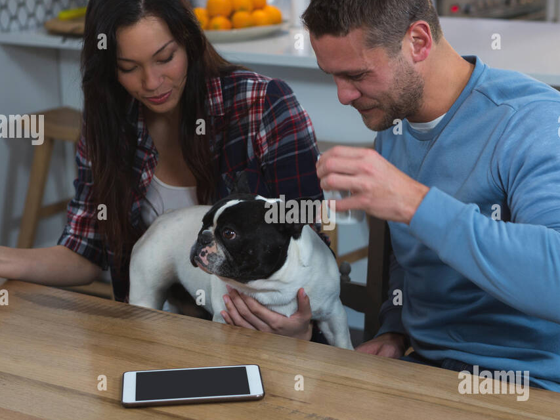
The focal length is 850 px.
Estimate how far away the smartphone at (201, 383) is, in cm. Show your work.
Opposite edges: (121, 389), (262, 381)
Physical size across the line of sight ~ 16.6 cm
Size in pixels = sqrt((262 - 121)**2 + (389 - 381)**2) = 141 px
Distance = focal length * physical size / size in pixels = 850 * 16.6 / 141 = 100.1 cm
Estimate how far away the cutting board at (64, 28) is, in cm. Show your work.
Opposite edges: (44, 28), (84, 26)
Physical size across the line of sight ~ 13.8 cm
Size in pixels = sqrt((84 - 44)**2 + (28 - 26)**2) = 40 px
Distance = focal length * physical size / size in pixels = 850 * 13.8 / 40 = 293.2 cm
